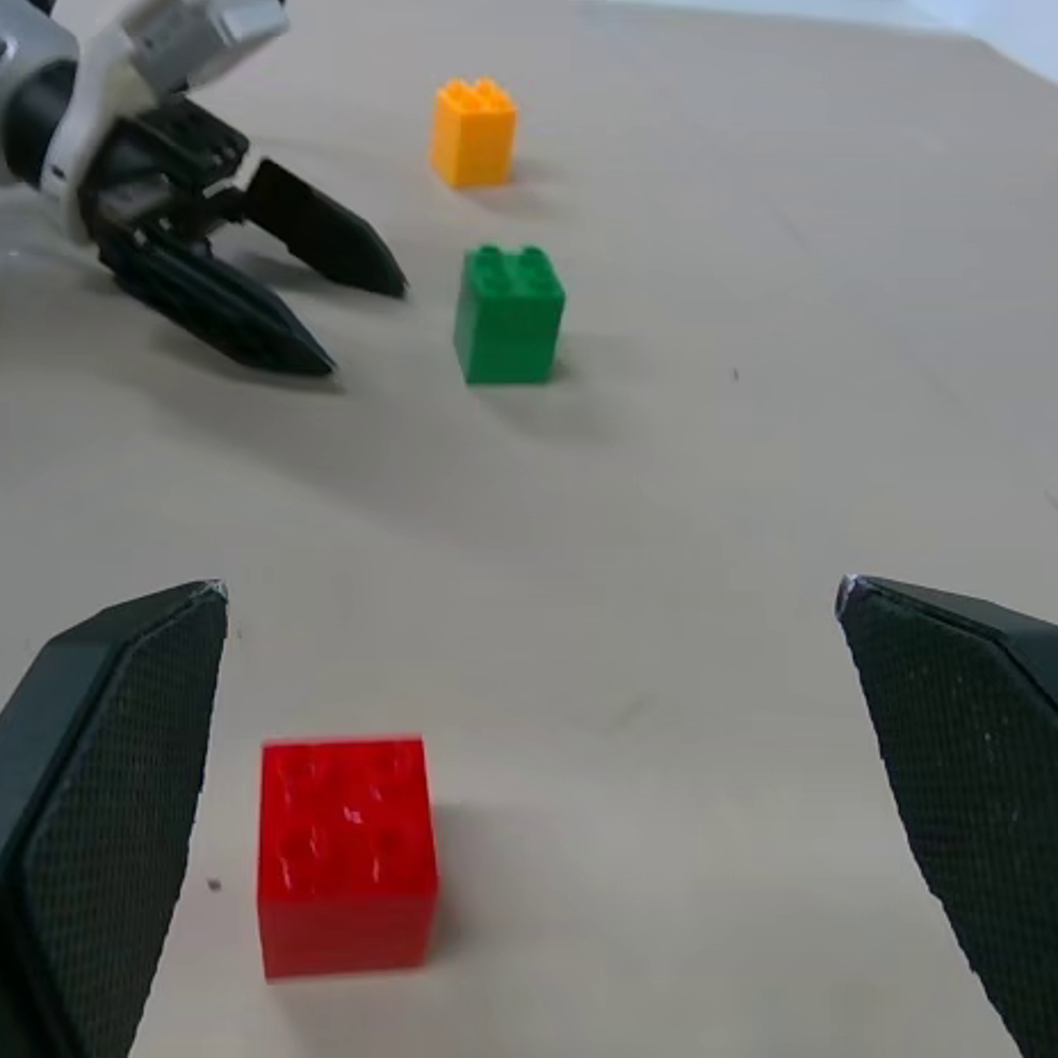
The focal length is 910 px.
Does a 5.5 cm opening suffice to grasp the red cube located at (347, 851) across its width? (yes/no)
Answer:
yes
